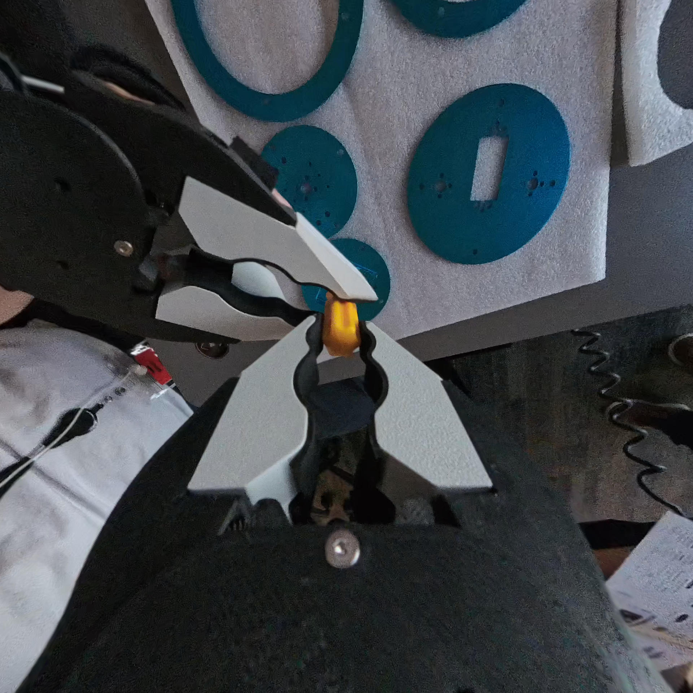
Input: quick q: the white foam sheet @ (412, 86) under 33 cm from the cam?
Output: Yes
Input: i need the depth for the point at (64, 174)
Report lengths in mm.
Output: 92 mm
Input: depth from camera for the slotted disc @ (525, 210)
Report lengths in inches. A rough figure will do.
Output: 9 in
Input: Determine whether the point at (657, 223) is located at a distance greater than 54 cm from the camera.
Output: No
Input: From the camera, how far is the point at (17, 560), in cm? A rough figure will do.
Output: 24 cm
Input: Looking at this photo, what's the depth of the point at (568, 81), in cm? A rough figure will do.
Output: 20 cm
